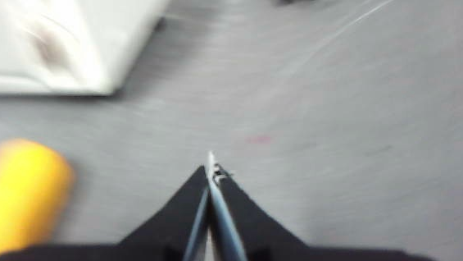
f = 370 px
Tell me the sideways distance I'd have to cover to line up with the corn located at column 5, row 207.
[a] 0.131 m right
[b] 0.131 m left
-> [b]
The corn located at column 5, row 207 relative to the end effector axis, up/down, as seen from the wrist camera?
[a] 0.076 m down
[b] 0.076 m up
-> [a]
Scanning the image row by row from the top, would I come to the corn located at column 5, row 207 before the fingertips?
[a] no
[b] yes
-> [a]
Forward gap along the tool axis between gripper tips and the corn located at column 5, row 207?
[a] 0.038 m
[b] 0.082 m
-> [b]
